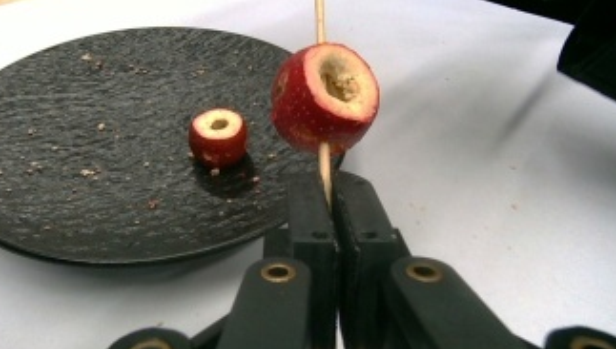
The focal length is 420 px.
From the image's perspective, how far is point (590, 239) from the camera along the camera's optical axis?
0.218 metres

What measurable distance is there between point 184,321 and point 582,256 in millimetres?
191

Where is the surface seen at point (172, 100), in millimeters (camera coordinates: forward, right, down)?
(253, -84, -46)

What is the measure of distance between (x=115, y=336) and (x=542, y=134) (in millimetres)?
280

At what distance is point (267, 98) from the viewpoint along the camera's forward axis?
0.859 ft

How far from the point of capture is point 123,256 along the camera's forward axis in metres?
0.153

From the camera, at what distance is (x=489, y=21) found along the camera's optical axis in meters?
0.425

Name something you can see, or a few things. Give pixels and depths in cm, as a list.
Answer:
- smaller cored red fruit [218, 136]: 20.3 cm
- plate [71, 174]: 19.5 cm

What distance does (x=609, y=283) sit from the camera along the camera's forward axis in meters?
0.198

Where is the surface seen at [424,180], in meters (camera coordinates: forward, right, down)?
(0.240, 0.066, 0.003)

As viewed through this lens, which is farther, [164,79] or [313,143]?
[164,79]

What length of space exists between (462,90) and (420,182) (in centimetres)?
11.9

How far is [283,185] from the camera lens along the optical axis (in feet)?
0.656

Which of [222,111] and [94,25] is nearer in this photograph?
[222,111]

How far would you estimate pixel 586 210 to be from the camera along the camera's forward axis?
234 mm

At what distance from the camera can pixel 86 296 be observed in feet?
0.534

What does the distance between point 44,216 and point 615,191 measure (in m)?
0.300
